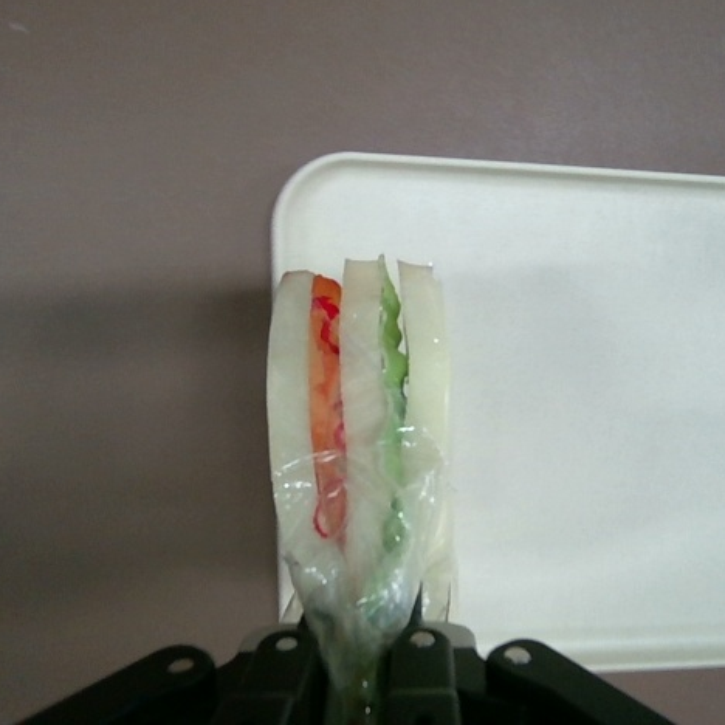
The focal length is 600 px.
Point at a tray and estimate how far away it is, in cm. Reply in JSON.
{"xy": [696, 470], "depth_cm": 32.7}
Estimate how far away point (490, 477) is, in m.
0.312
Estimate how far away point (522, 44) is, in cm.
27.1
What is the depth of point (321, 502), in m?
0.133
